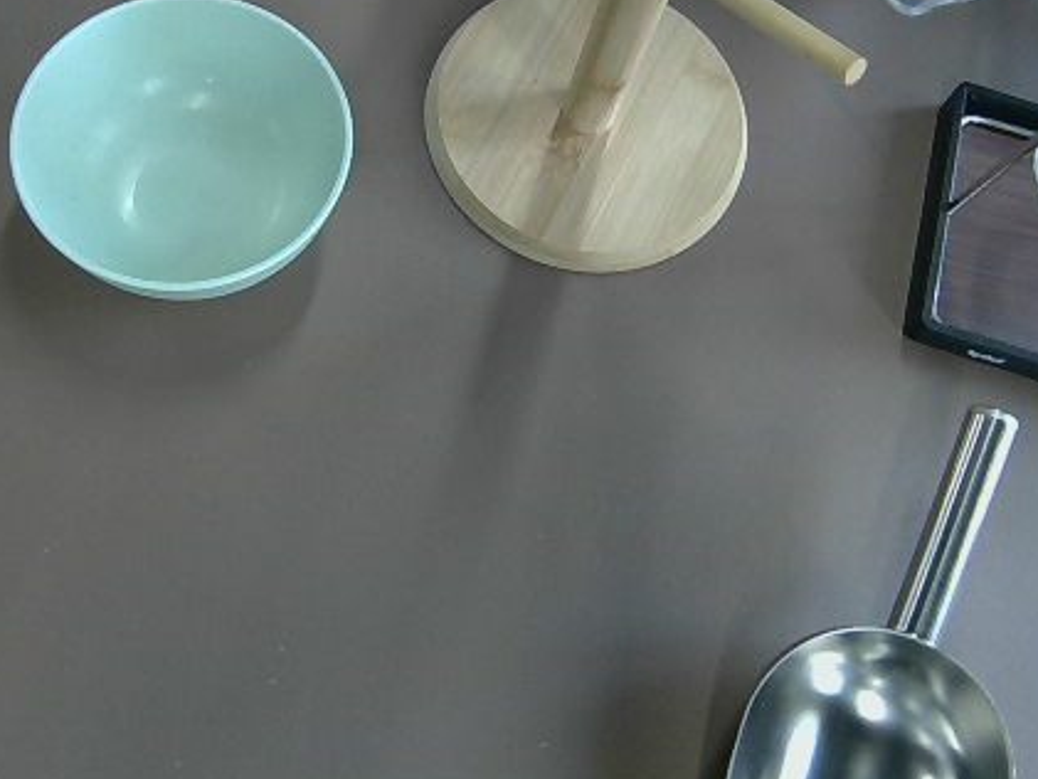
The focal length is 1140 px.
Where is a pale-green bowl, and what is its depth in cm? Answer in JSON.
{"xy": [181, 141], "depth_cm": 50.1}
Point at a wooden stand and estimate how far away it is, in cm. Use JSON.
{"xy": [585, 126], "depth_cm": 51.3}
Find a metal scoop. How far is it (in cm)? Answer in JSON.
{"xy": [871, 758], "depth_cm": 41.9}
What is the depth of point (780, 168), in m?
0.536
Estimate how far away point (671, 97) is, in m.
0.531
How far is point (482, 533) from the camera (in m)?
0.461
